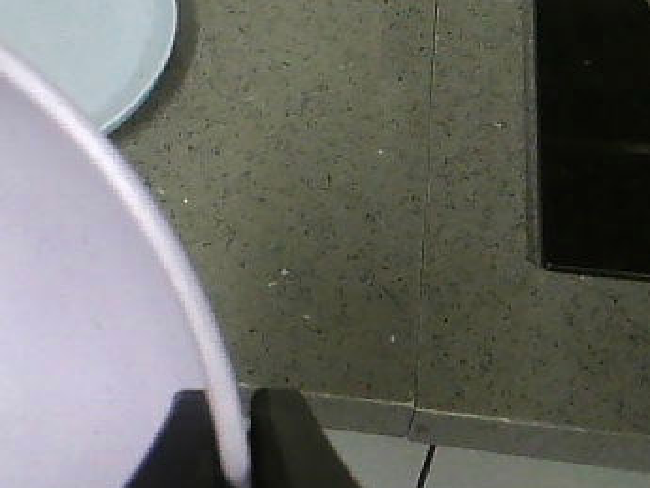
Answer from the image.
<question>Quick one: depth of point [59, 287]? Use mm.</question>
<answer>143 millimetres.</answer>
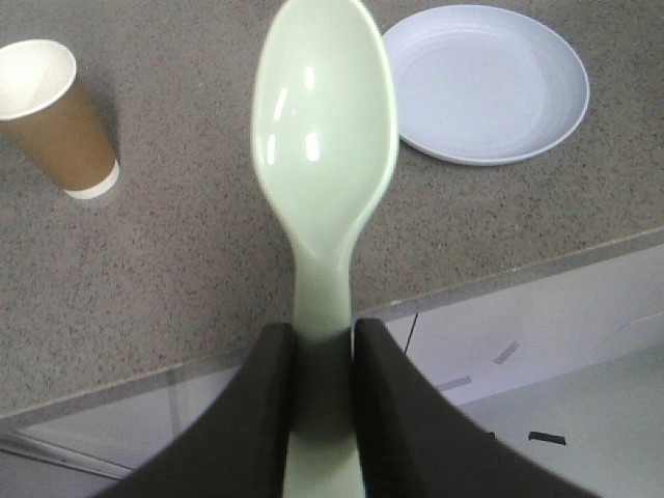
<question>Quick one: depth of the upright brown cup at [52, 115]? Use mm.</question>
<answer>401 millimetres.</answer>
